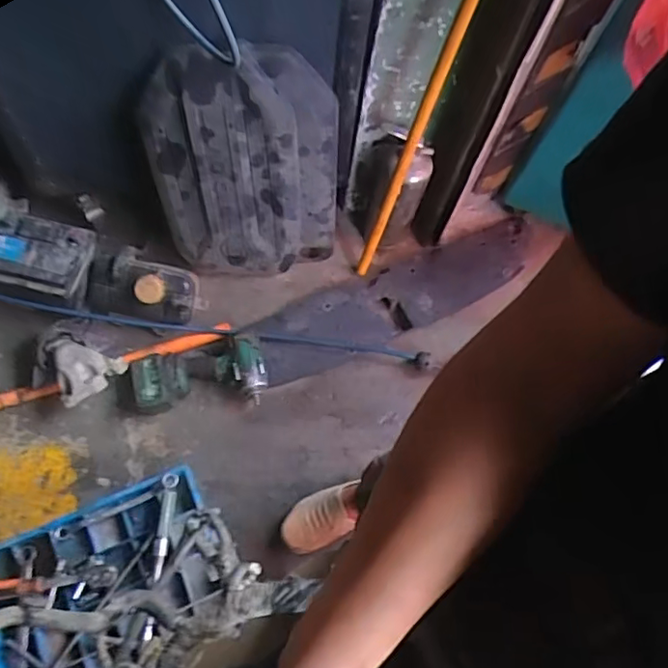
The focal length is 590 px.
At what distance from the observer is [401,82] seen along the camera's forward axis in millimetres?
1206

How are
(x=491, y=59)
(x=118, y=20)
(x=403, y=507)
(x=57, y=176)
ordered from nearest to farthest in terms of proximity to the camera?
1. (x=403, y=507)
2. (x=118, y=20)
3. (x=491, y=59)
4. (x=57, y=176)

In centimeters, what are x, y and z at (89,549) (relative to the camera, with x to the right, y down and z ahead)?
(-50.6, 44.7, 121.5)

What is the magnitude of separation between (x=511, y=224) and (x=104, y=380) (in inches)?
45.88

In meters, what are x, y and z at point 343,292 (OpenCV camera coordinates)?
(0.023, -0.105, 1.498)

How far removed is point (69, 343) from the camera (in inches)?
51.25

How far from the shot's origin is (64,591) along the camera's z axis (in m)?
1.163

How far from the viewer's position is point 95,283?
4.621 feet

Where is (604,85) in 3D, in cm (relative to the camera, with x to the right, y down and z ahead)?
(60.9, -55.9, 132.0)

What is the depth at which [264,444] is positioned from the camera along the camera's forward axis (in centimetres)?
137.2

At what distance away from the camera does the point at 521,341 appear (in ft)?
1.114

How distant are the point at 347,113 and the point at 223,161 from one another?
0.961 feet

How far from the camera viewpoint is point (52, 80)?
1.068 metres

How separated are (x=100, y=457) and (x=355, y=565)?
3.684 feet

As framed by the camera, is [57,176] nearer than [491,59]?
No

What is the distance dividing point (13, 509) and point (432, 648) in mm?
1126

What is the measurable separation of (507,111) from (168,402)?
98.5cm

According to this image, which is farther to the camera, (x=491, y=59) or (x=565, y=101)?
(x=565, y=101)

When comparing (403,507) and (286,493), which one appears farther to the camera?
(286,493)

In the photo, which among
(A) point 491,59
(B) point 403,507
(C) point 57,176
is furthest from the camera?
(C) point 57,176

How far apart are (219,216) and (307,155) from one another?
255 mm

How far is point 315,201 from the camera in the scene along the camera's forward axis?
1.357 metres

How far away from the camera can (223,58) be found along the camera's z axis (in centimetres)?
96.3
